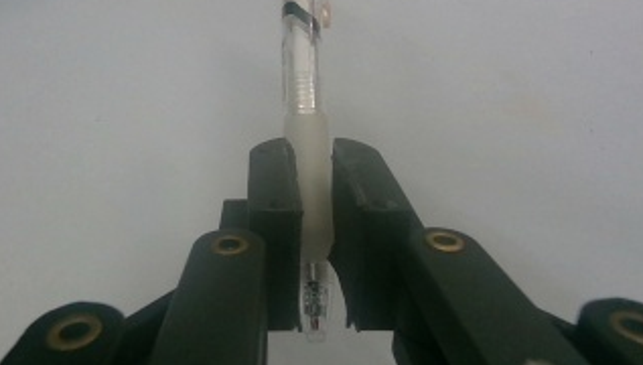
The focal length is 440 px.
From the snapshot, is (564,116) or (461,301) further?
(564,116)

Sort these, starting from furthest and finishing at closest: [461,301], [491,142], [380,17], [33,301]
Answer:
[380,17], [491,142], [33,301], [461,301]

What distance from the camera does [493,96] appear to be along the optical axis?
20.4 cm

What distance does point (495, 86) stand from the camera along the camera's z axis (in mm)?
208

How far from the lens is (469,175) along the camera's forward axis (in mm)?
181

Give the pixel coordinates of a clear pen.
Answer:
(303, 90)

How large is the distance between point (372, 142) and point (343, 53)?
5.6 cm

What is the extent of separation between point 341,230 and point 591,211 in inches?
4.98

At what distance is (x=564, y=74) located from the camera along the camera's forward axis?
213 mm

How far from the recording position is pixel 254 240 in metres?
0.075

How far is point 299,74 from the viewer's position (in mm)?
113

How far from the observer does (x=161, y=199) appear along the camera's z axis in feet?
0.557

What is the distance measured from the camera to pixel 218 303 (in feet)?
0.199

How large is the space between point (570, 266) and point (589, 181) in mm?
39

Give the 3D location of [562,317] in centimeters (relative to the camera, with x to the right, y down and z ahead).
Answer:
(7.9, 4.4, 15.2)

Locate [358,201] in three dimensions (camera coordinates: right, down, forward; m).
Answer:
(0.007, 0.004, 0.083)

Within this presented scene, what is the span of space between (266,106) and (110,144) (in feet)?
0.231

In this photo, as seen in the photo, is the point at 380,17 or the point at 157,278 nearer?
the point at 157,278
